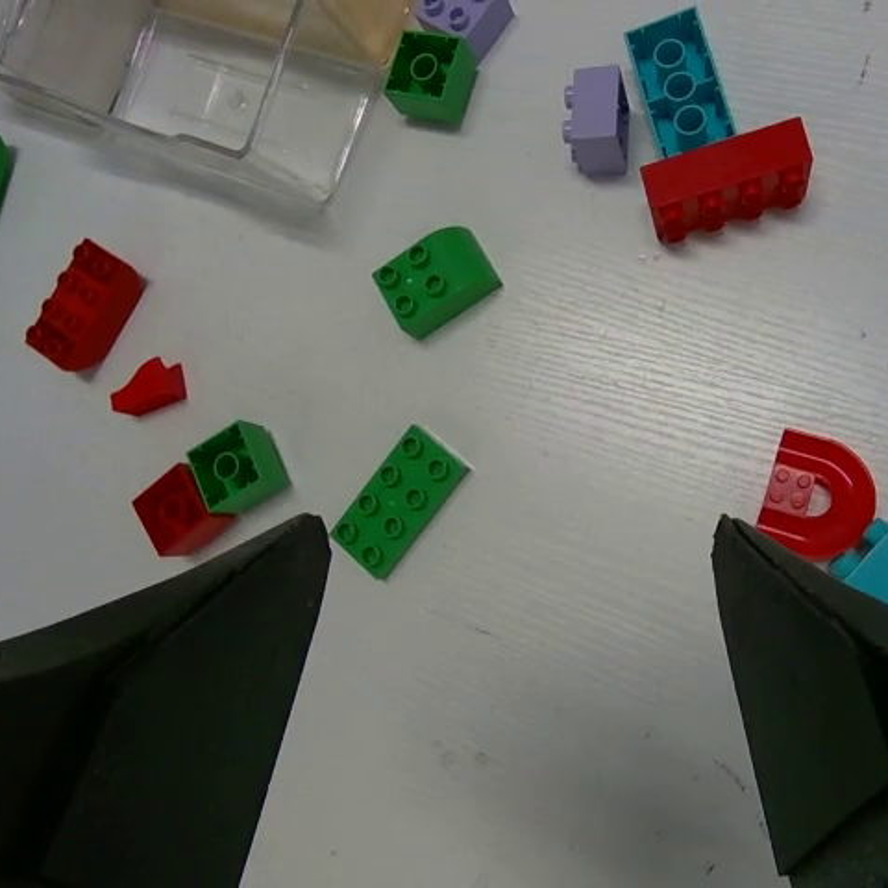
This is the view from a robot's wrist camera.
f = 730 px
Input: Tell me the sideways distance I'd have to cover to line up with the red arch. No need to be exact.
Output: Right: 11 cm.
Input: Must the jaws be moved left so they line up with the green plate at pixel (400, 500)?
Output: Yes.
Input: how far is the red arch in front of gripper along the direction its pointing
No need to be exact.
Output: 8 cm.
